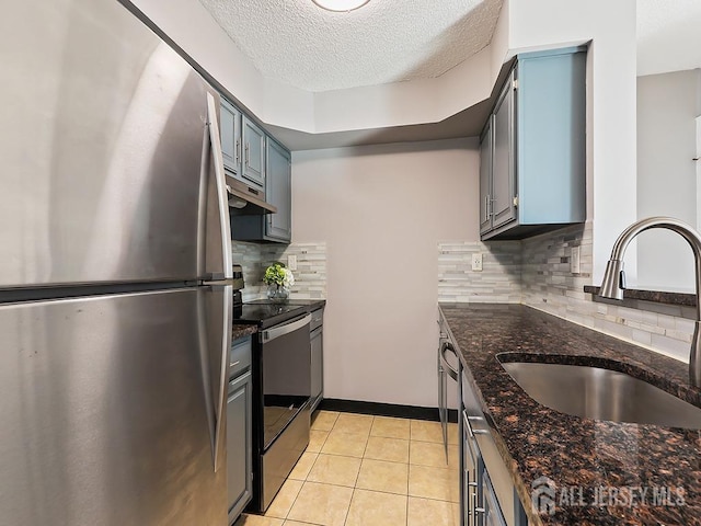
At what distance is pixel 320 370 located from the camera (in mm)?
2633

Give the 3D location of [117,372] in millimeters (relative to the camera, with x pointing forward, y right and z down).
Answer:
(604, -434, 203)

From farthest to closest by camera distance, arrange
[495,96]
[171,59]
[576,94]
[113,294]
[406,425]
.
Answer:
[406,425] → [495,96] → [576,94] → [171,59] → [113,294]

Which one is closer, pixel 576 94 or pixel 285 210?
pixel 576 94

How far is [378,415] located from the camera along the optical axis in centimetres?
259

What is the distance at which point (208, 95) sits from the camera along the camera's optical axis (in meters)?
0.87

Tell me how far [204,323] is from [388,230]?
1.98 m

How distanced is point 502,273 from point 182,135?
2341mm

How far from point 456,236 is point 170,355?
2.22m

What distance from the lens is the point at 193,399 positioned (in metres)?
0.79

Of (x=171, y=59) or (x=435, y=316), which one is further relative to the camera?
(x=435, y=316)

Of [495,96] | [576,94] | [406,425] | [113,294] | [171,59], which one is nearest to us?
[113,294]

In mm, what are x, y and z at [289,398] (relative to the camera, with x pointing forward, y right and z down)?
(1863, -349, 777)

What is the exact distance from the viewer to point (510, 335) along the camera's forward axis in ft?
4.33

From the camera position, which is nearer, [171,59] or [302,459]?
[171,59]

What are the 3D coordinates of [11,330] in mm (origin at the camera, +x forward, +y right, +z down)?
(457, -478, 95)

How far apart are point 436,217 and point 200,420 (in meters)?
2.17

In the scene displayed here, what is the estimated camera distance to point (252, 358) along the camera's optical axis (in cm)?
156

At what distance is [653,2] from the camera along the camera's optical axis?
4.82 feet

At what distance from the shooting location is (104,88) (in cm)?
58

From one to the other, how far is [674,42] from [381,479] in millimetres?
2744

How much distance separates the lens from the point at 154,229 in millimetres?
685

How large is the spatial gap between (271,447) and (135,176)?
1.48 meters
